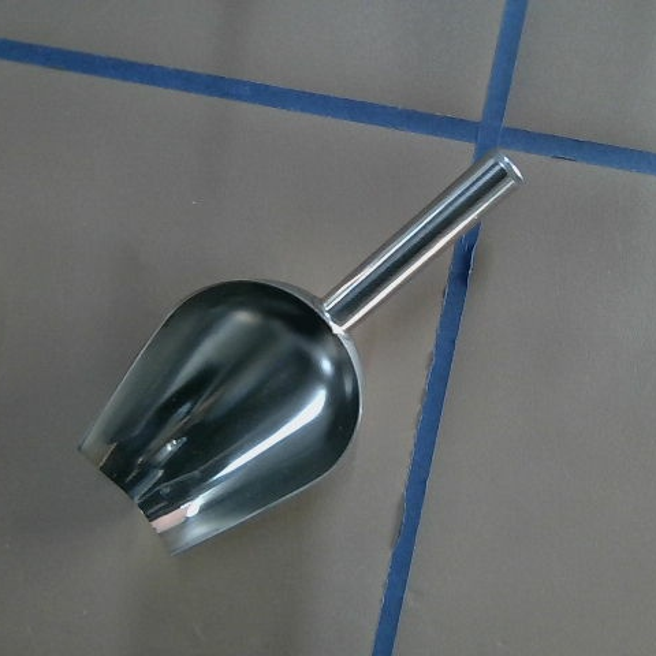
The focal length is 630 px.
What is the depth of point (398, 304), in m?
0.304
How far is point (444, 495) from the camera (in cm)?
31.0
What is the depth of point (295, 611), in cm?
31.9
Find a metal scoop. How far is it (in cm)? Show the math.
Position in the image: (237, 406)
Opposite edges: (131, 498), (507, 159)
Size in pixels = √((507 − 131)² + (498 − 159)²) = 506 px
True size ≈ 23.2 cm
Distance from the camera = focal length × true size ÷ size in pixels = 630 × 23.2 ÷ 506 = 28.9 cm
